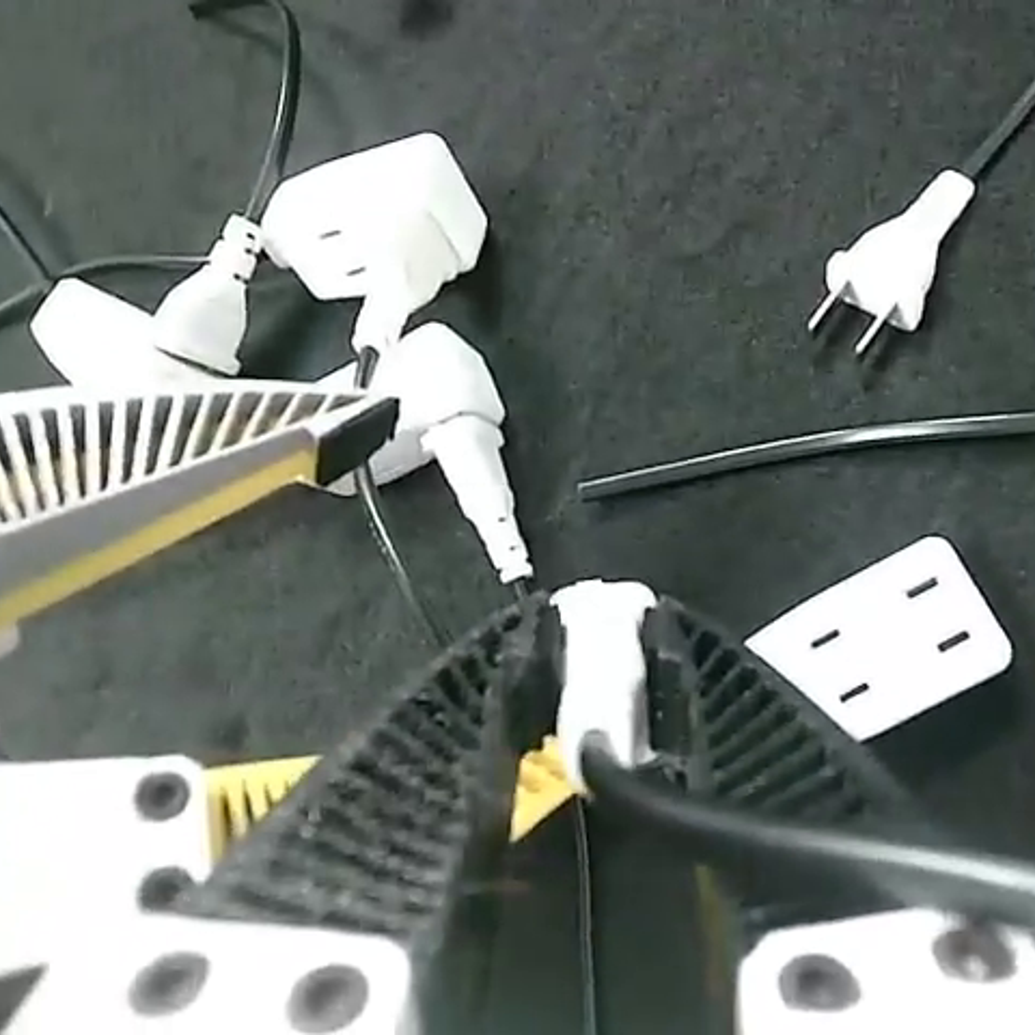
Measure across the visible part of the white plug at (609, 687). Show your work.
Real size: about 1.1 cm
Edges: (561, 689), (645, 686)
Size in the image = sqrt((645 - 561)^2 + (689 - 686)^2) = 84 px
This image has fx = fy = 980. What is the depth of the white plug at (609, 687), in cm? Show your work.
Depth = focal length * real size / size in the image = 980 * 1.1 / 84 = 12.8 cm
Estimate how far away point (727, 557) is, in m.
0.224
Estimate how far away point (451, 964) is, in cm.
8.1
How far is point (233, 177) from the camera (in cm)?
28.3
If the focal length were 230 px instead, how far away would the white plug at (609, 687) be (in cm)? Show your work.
Depth = focal length * real size / size in the image = 230 * 1.1 / 84 = 3.0 cm
